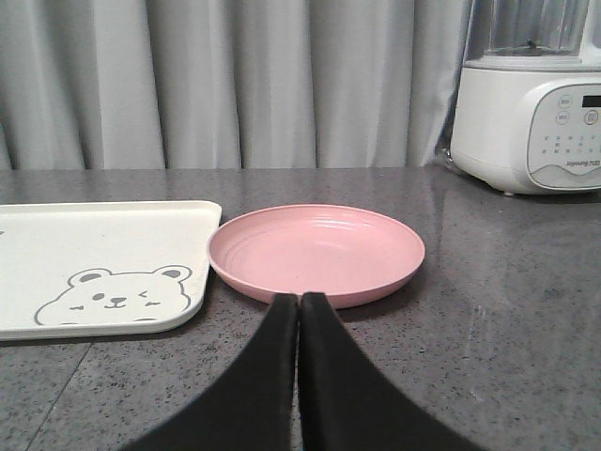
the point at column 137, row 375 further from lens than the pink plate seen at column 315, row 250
No.
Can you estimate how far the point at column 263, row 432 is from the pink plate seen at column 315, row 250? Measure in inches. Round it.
Approx. 16 inches.
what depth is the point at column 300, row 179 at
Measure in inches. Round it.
Approx. 29 inches.
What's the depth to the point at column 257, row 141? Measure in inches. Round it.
Approx. 32 inches.
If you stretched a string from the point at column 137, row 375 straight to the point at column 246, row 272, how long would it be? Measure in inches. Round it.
Approx. 6 inches.
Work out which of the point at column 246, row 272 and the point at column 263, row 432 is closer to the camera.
The point at column 263, row 432.
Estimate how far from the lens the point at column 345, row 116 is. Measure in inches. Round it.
Approx. 31 inches.
